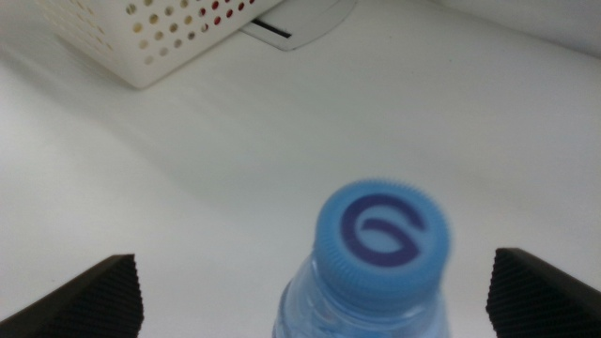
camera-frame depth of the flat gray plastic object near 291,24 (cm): 44.8
